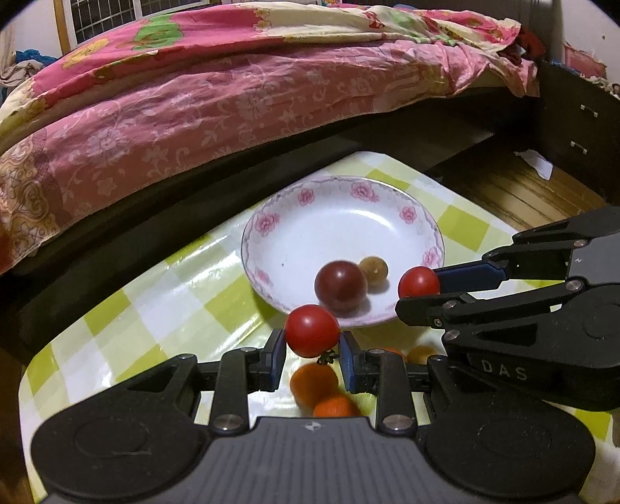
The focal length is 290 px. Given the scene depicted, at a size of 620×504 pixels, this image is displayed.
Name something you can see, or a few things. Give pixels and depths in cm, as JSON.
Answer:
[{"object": "plate", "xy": [295, 202], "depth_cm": 30.4}, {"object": "pink flowered cover", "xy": [217, 89], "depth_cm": 25.0}, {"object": "red cherry tomato", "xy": [312, 330], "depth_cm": 14.0}]

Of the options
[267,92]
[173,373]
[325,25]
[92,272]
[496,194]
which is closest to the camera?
[173,373]

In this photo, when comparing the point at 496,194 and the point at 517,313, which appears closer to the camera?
the point at 517,313

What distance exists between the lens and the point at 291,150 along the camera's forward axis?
339 mm

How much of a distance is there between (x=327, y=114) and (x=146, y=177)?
0.234 meters

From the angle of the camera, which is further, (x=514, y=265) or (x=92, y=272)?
(x=92, y=272)

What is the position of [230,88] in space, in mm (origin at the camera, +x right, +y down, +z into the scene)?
(-87, -192, 256)

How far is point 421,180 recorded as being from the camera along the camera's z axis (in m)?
0.353

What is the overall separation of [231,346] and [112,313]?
136 millimetres

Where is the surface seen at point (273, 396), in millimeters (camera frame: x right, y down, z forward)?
(-29, 95, 197)

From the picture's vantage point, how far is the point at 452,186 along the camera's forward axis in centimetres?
81.8

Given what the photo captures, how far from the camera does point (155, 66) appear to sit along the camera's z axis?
21.6 centimetres

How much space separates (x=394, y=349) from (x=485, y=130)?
0.792 meters

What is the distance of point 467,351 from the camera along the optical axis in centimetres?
9.4

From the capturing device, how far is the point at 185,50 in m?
0.220

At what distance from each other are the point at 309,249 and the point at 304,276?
1.27 inches

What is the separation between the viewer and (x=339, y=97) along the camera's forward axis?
0.331m

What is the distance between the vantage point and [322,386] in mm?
179
